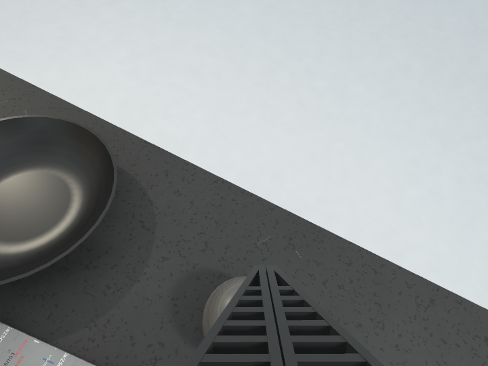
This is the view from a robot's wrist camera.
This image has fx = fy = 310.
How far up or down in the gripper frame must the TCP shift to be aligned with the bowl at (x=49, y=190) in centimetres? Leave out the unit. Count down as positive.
-1.3

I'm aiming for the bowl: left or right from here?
left

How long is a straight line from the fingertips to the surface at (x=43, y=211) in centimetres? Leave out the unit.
27.1

